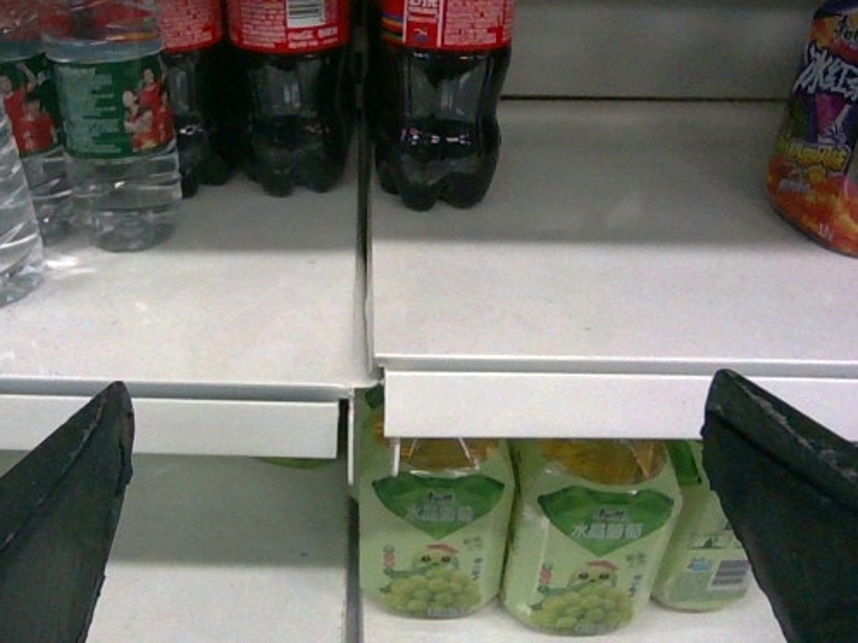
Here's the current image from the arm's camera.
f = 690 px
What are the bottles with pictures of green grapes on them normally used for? They are normally used to hold a drink.
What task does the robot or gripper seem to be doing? It seems to be picking or placing drinks on store shelves.
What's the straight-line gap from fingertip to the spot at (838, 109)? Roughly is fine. 39cm in a straight line.
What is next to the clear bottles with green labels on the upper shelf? Dark bottles with red labels are next to them.
